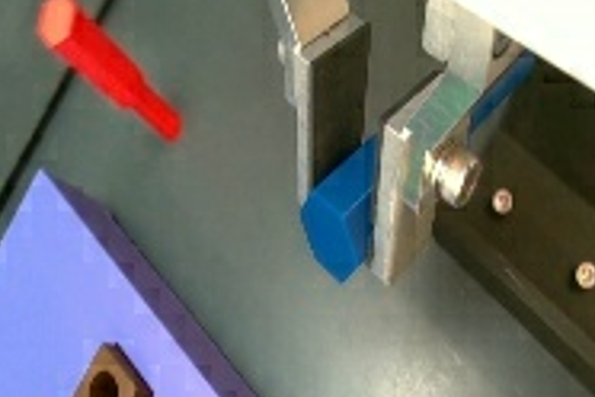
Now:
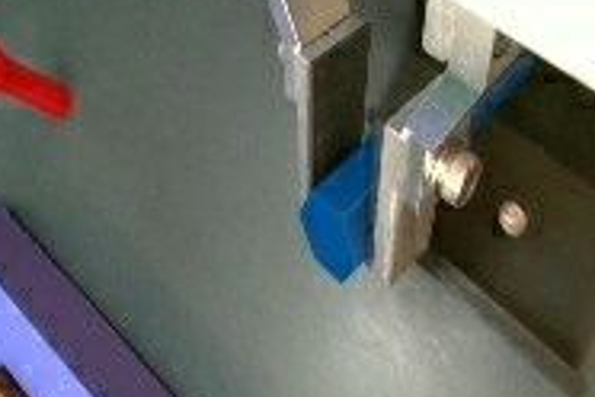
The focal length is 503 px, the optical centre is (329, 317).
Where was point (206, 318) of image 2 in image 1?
[295, 331]
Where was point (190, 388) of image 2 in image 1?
[274, 393]
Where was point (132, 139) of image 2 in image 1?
[237, 166]
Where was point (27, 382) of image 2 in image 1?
[139, 362]
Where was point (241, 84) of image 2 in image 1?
hidden
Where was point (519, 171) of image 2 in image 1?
[591, 235]
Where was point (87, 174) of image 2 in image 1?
[190, 191]
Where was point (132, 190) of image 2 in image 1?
[233, 211]
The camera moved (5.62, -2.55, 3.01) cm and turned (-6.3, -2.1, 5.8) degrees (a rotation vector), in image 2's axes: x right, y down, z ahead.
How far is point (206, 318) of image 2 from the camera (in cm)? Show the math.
Match in image 1: (295, 331)
Lens distortion: small
Without the rotation = (295, 331) rotated by (6.3, 2.1, -5.8) degrees = (312, 278)
Parallax in x = 312 − 206 = 106 px
Pixels from centre = 312 − 329 = -17 px
Depth = (focal length × move right − pixels from centre × move ahead) / parallax = (503 × 5.62 − (-17) × 3.01) / 106 = (2826.86 − (-51.17)) / 106 = 2878.03 / 106 = 27.2 cm
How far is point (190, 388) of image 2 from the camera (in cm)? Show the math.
Match in image 1: (274, 393)
Lens distortion: small, but non-square pixels can throw off triangulation
Depth by eye ≈ 27.3 cm
